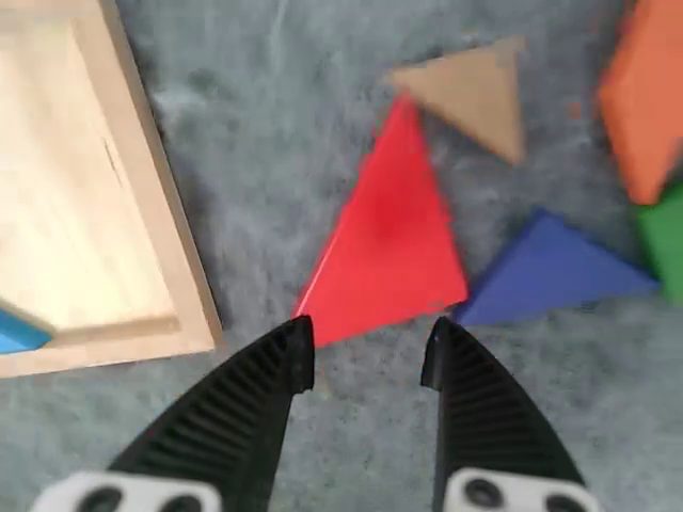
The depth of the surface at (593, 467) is 19.4 cm.
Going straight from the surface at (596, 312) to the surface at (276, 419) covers 12.1 cm.
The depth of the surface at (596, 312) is 16.7 cm.
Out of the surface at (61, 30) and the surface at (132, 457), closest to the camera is the surface at (132, 457).
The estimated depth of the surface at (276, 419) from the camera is 10.0 cm.
